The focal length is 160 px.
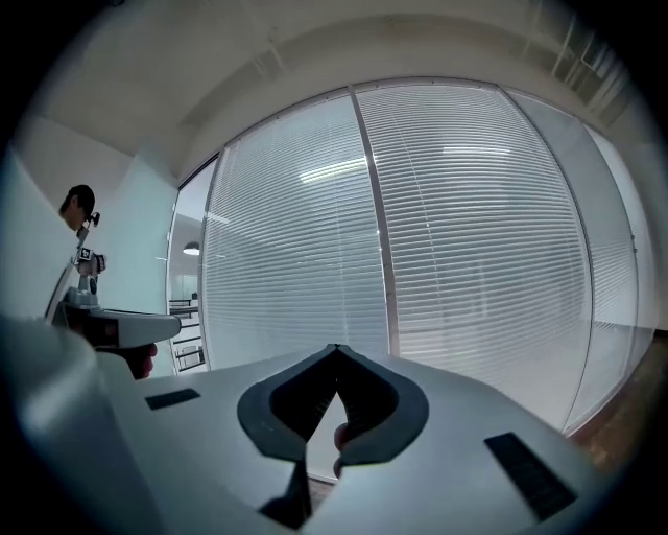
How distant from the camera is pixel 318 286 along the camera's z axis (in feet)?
1.917

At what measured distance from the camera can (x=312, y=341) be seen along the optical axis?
0.563 metres

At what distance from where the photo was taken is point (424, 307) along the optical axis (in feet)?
1.500

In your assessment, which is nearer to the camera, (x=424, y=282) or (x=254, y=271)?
(x=424, y=282)

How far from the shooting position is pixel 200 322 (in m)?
0.775

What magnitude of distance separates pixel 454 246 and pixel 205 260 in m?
1.255

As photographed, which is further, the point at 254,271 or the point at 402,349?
the point at 254,271

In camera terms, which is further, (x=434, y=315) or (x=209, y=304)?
(x=209, y=304)

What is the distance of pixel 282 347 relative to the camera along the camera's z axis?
0.599 meters

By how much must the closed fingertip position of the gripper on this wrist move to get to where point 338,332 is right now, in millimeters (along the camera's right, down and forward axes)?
(16, 188, 433)

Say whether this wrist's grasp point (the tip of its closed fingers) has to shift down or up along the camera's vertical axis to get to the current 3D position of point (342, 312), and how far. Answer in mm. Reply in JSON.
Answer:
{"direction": "down", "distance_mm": 115}

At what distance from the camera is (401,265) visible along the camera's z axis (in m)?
0.492

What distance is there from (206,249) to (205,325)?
0.470 m

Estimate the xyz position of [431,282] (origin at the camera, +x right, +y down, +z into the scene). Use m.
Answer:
(0.304, 0.054, 0.458)

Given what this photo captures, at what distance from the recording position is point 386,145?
0.545m

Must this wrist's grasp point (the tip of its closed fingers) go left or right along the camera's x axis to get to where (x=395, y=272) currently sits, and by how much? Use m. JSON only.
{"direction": "right", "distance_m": 0.199}

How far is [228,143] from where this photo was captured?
35.76 inches

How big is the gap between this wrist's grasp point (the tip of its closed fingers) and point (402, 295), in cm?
43.6

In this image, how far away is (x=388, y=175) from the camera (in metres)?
0.533

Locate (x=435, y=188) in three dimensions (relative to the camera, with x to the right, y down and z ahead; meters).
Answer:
(0.354, -0.274, 0.475)

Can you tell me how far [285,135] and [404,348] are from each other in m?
1.162

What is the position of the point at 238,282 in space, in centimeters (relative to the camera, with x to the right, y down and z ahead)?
(-48.4, 8.4, 70.8)

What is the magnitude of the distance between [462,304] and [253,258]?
855 mm

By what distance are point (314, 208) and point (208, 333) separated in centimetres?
94.3

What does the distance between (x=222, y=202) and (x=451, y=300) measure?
4.069ft
